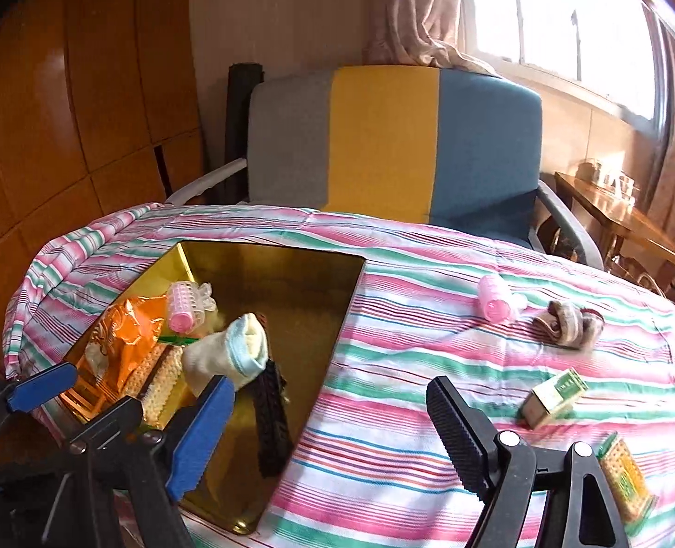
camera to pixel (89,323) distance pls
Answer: Approximately 12.2 inches.
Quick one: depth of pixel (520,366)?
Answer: Its depth is about 9.6 inches.
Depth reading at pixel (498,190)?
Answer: That's 32.5 inches.
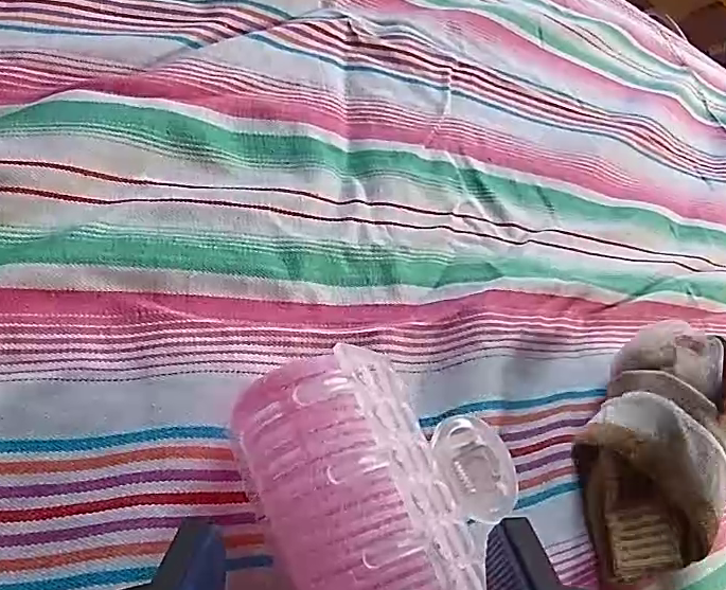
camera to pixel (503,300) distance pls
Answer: Approximately 8.7 inches.
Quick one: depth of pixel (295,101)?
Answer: Its depth is about 8.8 inches.
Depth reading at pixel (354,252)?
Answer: That's 7.8 inches.
